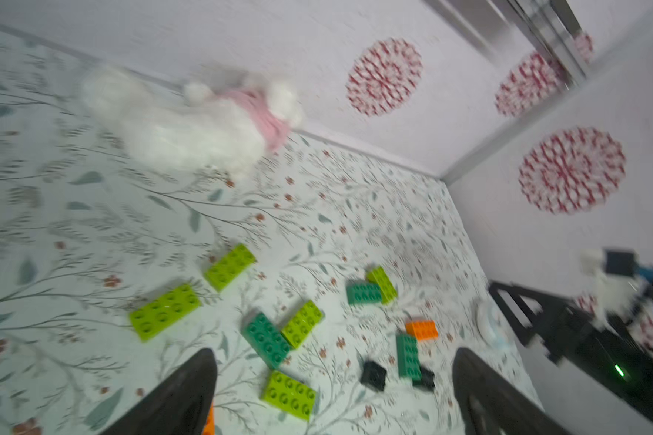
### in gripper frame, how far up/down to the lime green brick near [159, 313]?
12.6 cm down.

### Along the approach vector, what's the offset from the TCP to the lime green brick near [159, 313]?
About 14.2 cm.

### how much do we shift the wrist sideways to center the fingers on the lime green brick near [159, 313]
20.0 cm left.

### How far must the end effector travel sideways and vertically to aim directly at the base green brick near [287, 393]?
6.3 cm left; 23.7 cm down.

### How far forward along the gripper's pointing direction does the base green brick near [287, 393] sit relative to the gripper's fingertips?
About 12.4 cm.

